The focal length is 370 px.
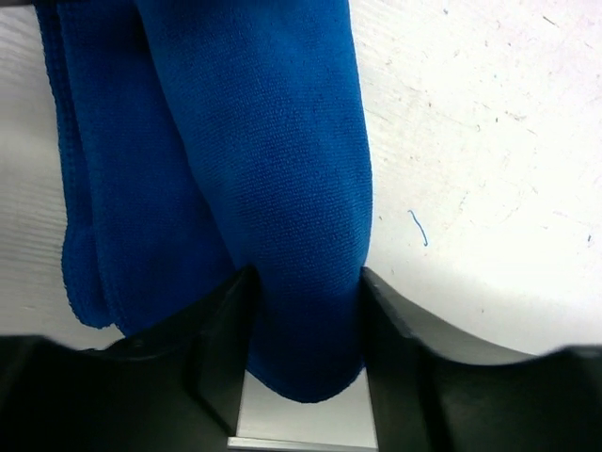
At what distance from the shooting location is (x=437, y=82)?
197 mm

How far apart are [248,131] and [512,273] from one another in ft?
0.64

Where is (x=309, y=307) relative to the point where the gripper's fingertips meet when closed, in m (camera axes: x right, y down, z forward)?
(0.002, 0.008, -0.023)

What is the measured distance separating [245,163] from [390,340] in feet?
0.24

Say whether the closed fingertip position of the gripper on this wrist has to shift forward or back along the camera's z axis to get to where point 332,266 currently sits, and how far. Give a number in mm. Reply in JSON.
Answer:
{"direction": "back", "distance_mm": 25}

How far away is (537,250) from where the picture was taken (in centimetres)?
23.6

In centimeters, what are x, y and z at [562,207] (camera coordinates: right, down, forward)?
(16.5, -1.6, 23.7)

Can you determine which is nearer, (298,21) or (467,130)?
(298,21)

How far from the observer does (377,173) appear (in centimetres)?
19.5

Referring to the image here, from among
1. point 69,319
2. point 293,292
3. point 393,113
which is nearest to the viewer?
point 293,292

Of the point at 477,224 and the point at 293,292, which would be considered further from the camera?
the point at 477,224

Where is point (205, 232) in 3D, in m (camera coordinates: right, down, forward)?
(-0.044, 0.000, 0.157)

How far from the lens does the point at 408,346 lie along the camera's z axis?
0.07 m

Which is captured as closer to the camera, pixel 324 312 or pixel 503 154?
pixel 324 312

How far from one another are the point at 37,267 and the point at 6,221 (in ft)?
0.07

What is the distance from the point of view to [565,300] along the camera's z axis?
0.25m

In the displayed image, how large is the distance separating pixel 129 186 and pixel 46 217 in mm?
41

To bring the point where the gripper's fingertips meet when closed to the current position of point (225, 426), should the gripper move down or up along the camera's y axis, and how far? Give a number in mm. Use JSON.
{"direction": "down", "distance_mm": 34}

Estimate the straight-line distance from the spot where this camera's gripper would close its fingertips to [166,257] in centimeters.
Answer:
5.8

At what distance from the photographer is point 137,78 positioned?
147mm

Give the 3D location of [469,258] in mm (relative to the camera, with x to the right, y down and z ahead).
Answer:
(97, 16, 221)

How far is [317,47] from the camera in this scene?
0.441ft

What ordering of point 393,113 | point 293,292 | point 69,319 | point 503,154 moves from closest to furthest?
1. point 293,292
2. point 69,319
3. point 393,113
4. point 503,154

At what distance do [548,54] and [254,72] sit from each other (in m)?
0.19

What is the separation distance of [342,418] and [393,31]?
21.2cm

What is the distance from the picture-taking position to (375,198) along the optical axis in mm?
197

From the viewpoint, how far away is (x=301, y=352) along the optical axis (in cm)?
13.2
